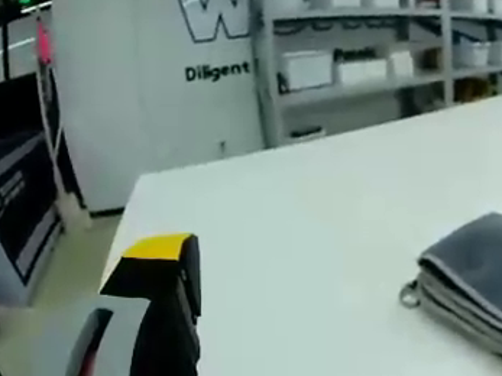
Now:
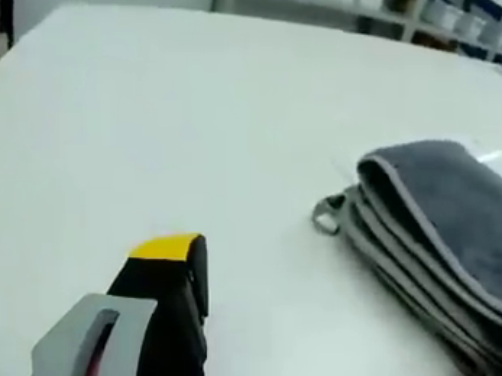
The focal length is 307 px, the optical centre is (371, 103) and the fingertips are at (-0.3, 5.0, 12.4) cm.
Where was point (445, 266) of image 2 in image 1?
[484, 309]
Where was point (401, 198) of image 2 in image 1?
[447, 277]
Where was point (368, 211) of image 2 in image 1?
[431, 288]
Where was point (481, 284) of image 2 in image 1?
out of view
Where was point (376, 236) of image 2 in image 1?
[441, 302]
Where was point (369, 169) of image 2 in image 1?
[424, 263]
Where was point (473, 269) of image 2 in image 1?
out of view
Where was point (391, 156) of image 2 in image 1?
[437, 251]
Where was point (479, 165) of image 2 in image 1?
out of view
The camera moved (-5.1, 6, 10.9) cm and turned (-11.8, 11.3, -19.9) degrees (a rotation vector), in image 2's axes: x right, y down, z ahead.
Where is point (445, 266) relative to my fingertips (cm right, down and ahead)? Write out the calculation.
Same point in image 1: (484, 309)
Lens distortion: large, but it mostly cancels out here
Without the rotation = (484, 309) rotated by (11.8, -11.3, 19.9) degrees = (356, 236)
Disparity in x = 356 - 445 = -89 px
Pixels from centre = 356 - 371 = -15 px
Depth = (focal length × move right - pixels from centre × move ahead) / disparity = (307 × (-5.1) - (-15) × 10.9) / (-89) = (-1565.7 - (-163.5)) / (-89) = -1402.2 / (-89) = 15.8 cm
Right of the camera ≈ 4.3 cm
Down from the camera ≈ 9.5 cm
Offset = (right, down, depth) - fingertips = (4.3, 9.5, 15.8) - (-0.3, 5.0, 12.4) = (4.6, 4.5, 3.4) cm
Between the fingers? no
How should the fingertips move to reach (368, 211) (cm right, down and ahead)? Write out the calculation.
Same point in image 1: (431, 288)
Lens distortion: large, but it mostly cancels out here
Without the rotation = (431, 288) rotated by (11.8, -11.3, 19.9) degrees = (318, 210)
Disparity in x = 318 - 368 = -50 px
Pixels from centre = 318 - 371 = -53 px
Depth = (focal length × move right - pixels from centre × move ahead) / disparity = (307 × (-5.1) - (-53) × 10.9) / (-50) = (-1565.7 - (-577.7)) / (-50) = -988 / (-50) = 19.8 cm
Right of the camera ≈ -0.2 cm
Down from the camera ≈ 7.3 cm
Offset = (right, down, depth) - fingertips = (-0.2, 7.3, 19.8) - (-0.3, 5.0, 12.4) = (0.1, 2.3, 7.4) cm
Between the fingers? no
